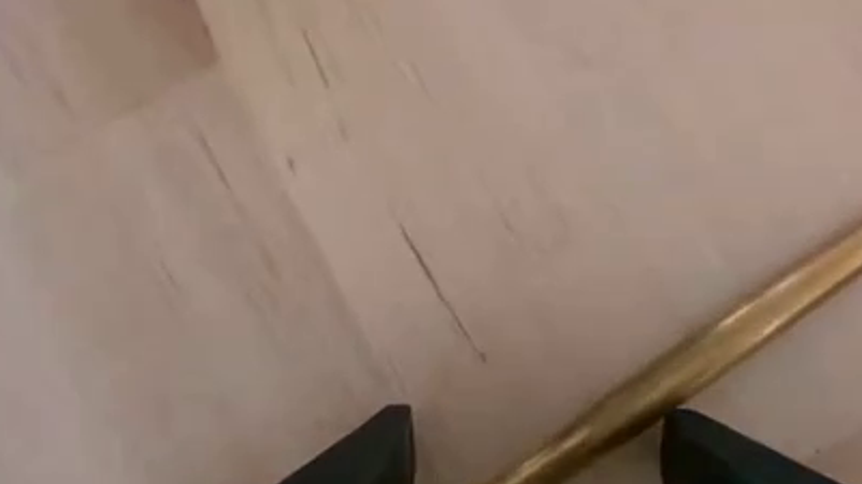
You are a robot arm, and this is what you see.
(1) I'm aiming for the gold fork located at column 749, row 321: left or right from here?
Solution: Right, as far as I can tell.
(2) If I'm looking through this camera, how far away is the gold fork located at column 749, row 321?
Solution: Maybe 10.4 cm.
